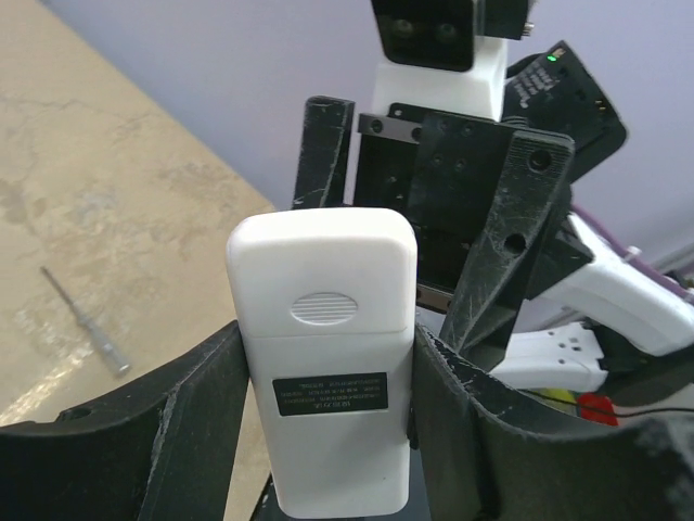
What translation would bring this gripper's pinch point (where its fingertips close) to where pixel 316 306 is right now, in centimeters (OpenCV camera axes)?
(-0.3, -1.2, -2.6)

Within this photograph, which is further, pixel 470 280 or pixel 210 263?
pixel 210 263

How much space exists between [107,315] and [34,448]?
1.471 feet

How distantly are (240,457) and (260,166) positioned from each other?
0.454 meters

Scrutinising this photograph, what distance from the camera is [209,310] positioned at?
0.517 m

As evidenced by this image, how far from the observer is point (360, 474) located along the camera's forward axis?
0.518 ft

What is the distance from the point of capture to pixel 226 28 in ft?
1.980

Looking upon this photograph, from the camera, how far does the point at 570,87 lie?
0.215m

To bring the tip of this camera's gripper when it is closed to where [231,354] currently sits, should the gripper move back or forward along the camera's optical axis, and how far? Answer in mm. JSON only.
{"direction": "back", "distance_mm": 29}

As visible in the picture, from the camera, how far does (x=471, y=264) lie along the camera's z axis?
0.515 ft

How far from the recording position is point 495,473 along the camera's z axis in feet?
0.207

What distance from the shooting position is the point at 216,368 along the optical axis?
10.5 cm

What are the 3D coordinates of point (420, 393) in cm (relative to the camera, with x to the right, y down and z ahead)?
(2.0, 3.8, 12.5)

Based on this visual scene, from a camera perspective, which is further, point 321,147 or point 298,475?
point 321,147

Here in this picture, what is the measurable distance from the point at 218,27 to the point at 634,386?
2.265 feet

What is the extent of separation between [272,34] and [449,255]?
0.535m

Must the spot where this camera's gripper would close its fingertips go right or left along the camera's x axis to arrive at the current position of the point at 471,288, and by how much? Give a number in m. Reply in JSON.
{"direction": "right", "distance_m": 0.051}

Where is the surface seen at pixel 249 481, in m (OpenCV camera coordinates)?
(-0.108, 0.225, 0.435)

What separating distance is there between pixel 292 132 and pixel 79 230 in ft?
1.093

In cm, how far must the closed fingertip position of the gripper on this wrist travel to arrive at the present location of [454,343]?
4.4

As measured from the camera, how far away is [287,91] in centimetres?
63.3

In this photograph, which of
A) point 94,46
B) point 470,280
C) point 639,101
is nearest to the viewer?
point 470,280

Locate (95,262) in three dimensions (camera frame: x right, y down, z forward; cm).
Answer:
(-28.1, -0.2, 45.7)

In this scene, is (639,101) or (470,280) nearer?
(470,280)

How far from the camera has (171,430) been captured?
0.079m

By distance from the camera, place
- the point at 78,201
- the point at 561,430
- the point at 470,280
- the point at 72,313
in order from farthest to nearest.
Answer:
the point at 78,201 > the point at 72,313 > the point at 470,280 > the point at 561,430

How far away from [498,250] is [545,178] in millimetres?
30
